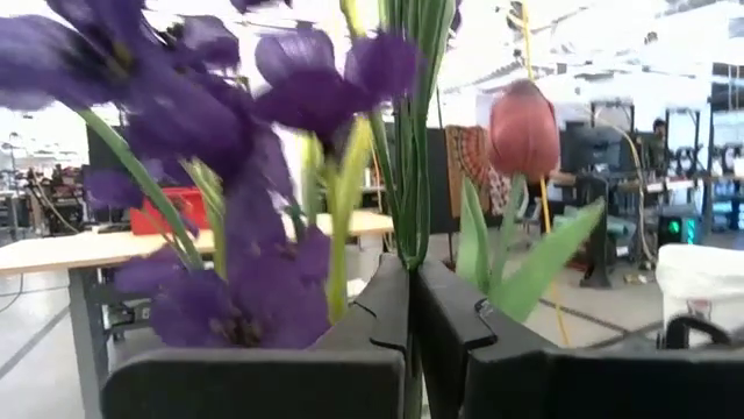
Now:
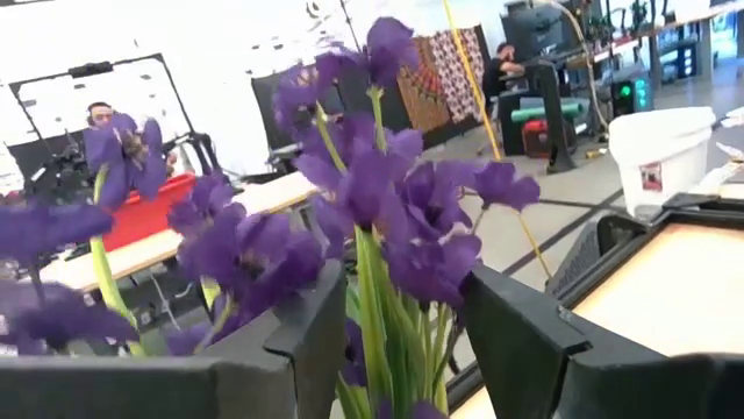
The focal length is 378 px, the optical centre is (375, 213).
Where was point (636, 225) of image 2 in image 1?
[716, 331]
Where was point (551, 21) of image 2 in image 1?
[610, 142]
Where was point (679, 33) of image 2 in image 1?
[735, 186]
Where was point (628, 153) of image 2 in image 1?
[675, 283]
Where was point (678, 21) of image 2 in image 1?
[736, 175]
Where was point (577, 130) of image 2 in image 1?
[618, 252]
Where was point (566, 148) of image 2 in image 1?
[605, 265]
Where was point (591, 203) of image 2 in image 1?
[624, 327]
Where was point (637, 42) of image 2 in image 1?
[692, 183]
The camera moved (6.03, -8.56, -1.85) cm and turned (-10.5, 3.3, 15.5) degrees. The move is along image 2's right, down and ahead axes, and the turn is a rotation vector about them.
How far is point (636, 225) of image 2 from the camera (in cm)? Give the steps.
Same point in image 1: (716, 331)
Lens distortion: small
Without the rotation = (716, 331) rotated by (10.5, -3.3, -15.5) degrees = (682, 170)
Shift in y = 170 − 225 = -55 px
Pixels from centre = 170 − 213 = -43 px
Depth = (focal length × move down − pixels from centre × move ahead) ÷ shift = (378 × (-8.56) − (-43) × (-1.85)) ÷ (-55) = (-3235.68 − 79.55) ÷ (-55) = -3315.23 ÷ (-55) = 60.3 cm
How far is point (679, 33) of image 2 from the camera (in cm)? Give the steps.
Same point in image 1: (735, 186)
Lens distortion: small
Without the rotation = (735, 186) rotated by (10.5, -3.3, -15.5) degrees = (684, 25)
Shift in y = 25 − 33 = -8 px, too small to triangulate
Estimated depth ≈ 424.6 cm
